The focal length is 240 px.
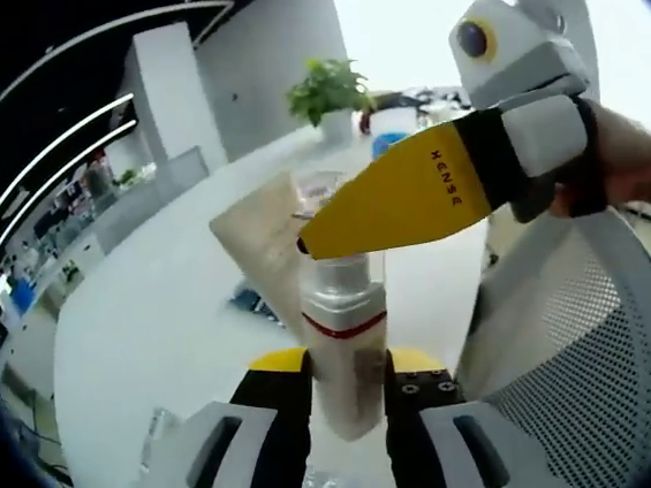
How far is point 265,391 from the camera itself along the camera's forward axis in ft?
0.238

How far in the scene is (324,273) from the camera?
0.082 metres

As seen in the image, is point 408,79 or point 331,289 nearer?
point 331,289

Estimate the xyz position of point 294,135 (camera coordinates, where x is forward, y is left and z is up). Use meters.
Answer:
(1.328, 0.188, 0.637)

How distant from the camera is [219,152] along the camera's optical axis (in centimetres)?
255.3

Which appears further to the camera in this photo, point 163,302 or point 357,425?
point 163,302

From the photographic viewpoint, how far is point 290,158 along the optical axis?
0.891 metres

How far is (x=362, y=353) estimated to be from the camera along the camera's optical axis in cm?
8.7

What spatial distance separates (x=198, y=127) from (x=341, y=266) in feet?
9.478

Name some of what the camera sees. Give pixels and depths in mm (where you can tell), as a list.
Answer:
- blue-and-white container [390, 139]
- potted plant [325, 88]: 785 mm
- small tube [153, 427]
- white mesh chair [574, 364]
- silver-white bottle [341, 335]: 83 mm

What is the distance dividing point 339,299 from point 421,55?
230.6 cm

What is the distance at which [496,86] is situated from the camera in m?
0.087

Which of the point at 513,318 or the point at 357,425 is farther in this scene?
the point at 513,318

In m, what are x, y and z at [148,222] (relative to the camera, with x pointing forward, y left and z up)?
(0.839, 0.760, 0.090)

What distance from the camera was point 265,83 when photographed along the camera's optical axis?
2.292 m

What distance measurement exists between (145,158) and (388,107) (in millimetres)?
4681

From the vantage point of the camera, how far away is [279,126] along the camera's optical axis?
102.72 inches

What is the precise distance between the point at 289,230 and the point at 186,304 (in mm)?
326
